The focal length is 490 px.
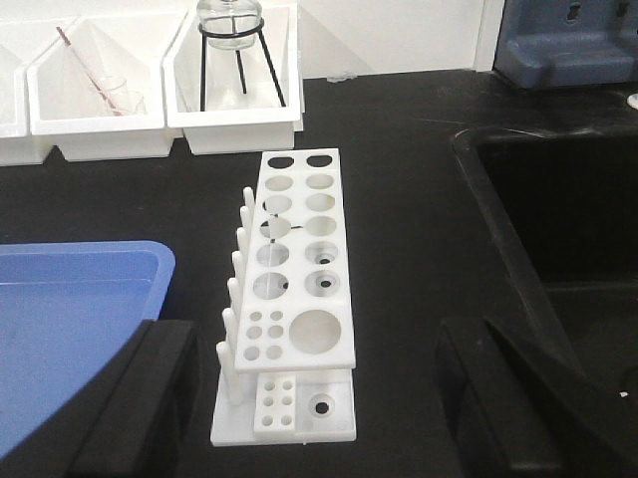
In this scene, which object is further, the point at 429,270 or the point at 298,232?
the point at 429,270

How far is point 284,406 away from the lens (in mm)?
340

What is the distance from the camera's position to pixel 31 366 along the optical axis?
39.5 centimetres

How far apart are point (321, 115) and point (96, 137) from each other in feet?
0.96

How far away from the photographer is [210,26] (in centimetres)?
59.4

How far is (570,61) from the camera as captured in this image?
2.208ft

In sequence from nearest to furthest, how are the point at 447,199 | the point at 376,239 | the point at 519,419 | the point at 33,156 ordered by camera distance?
the point at 519,419 → the point at 376,239 → the point at 447,199 → the point at 33,156

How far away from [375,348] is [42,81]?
0.50 m

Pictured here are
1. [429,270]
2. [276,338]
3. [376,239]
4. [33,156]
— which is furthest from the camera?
[33,156]

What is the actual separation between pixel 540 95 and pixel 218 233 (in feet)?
1.62

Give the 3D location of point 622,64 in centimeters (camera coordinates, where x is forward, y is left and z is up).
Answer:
(67.0, -40.7, 21.4)

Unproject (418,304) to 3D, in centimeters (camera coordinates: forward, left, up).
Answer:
(42.8, -8.5, -7.1)

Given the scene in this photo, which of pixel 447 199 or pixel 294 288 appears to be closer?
pixel 294 288

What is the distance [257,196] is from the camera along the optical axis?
1.298ft

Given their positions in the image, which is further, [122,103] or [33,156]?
[122,103]

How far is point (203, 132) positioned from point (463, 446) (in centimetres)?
55.6

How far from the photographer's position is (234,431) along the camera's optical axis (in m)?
0.34

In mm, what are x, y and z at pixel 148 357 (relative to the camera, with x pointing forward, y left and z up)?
(96, 33, -26)

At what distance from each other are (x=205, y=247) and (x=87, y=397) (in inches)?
16.52

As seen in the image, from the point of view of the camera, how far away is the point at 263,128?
59.8 cm

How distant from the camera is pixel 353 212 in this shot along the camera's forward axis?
529 millimetres

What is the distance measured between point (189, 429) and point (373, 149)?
396 millimetres

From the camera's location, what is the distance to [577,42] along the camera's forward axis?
2.350ft
